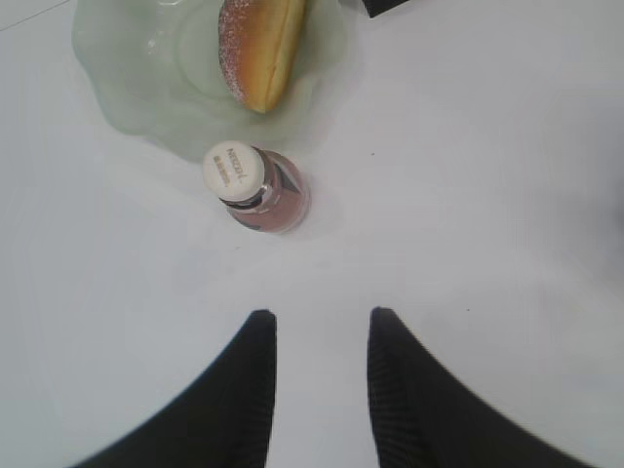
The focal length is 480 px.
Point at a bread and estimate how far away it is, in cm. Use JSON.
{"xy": [258, 29], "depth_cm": 36.1}
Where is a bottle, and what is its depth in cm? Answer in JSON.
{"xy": [260, 187], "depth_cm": 25.9}
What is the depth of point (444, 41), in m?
0.41
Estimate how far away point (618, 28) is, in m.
0.40
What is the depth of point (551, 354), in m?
0.39
